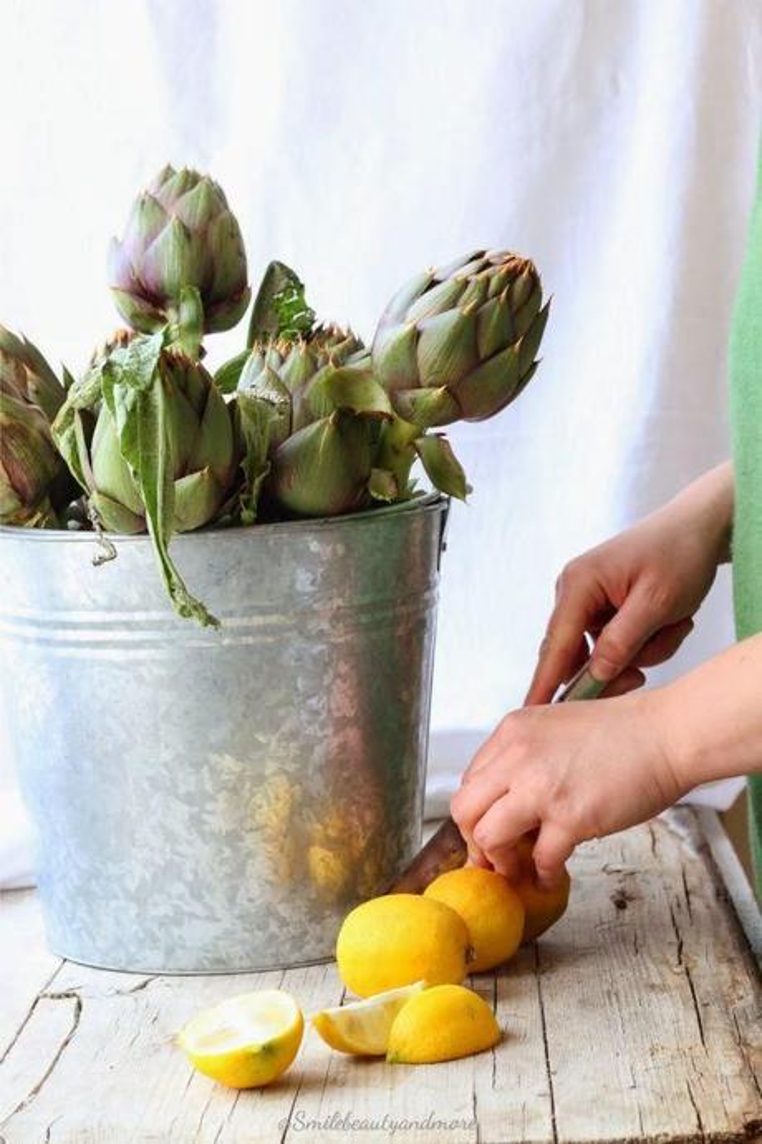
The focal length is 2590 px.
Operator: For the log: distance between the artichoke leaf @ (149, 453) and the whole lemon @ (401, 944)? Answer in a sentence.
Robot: The distance is about 0.3 m.
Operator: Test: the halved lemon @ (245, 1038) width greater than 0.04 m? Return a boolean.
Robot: True
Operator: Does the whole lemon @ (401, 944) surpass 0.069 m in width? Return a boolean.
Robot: False
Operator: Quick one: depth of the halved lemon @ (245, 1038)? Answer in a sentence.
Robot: The halved lemon @ (245, 1038) sits about 1.4 m away.
